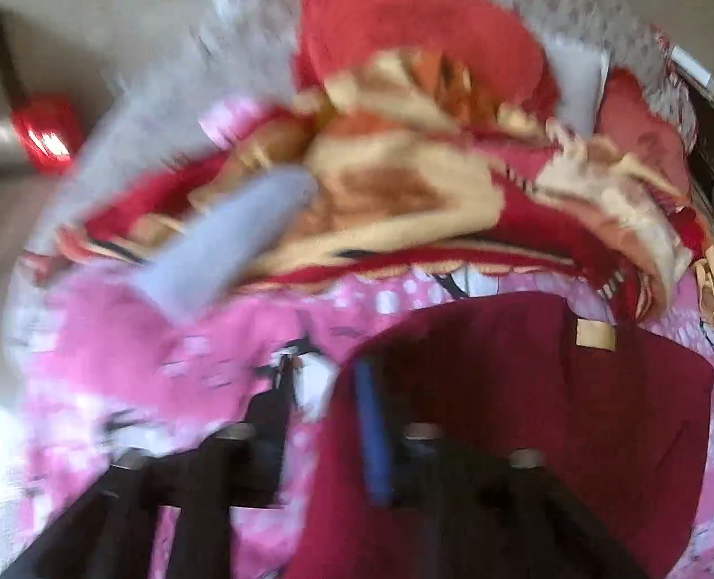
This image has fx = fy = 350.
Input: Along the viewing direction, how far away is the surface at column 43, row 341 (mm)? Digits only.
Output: 157
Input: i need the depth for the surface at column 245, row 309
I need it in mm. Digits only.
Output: 183
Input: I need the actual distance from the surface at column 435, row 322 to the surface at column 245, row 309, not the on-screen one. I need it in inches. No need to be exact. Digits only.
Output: 4
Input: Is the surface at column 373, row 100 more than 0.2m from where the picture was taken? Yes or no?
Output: Yes.
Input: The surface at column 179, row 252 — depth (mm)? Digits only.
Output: 190
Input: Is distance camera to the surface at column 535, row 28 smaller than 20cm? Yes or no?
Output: No.
